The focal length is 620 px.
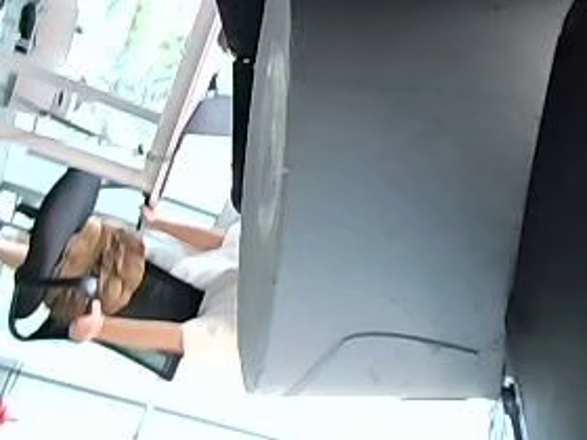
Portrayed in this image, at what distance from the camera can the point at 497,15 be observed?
7.3 cm

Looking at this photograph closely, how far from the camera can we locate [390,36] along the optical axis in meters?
0.07

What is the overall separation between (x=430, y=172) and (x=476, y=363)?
24mm

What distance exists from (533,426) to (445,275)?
1.8 centimetres

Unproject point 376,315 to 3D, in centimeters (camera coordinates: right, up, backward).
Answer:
(1.0, -1.1, -7.6)

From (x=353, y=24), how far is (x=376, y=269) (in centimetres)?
3.0

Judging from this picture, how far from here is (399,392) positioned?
8.0cm

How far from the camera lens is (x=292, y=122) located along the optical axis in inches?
2.79

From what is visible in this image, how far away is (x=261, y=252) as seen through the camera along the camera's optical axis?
0.09 m

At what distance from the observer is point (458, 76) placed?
0.232 ft

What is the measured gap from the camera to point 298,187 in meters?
0.07

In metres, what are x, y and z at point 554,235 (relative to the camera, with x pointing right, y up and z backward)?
(0.026, -0.002, -0.058)

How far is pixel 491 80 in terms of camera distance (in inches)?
2.75

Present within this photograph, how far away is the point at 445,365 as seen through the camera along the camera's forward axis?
77mm

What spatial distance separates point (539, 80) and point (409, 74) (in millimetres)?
16

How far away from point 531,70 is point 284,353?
4.6 centimetres

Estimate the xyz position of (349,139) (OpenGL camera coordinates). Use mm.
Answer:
(6, 9, -71)
